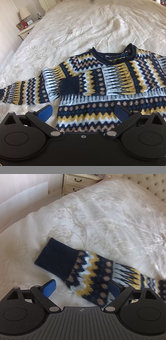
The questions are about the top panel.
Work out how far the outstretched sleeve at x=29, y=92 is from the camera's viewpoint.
approx. 33.5 centimeters

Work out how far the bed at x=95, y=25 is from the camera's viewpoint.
approx. 49.5 centimeters

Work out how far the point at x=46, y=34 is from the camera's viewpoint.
approx. 58.3 centimeters

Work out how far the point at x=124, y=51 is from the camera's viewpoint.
approx. 33.4 centimeters

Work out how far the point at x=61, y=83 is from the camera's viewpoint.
approx. 32.0 centimeters

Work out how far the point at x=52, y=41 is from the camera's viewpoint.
approx. 49.7 centimeters

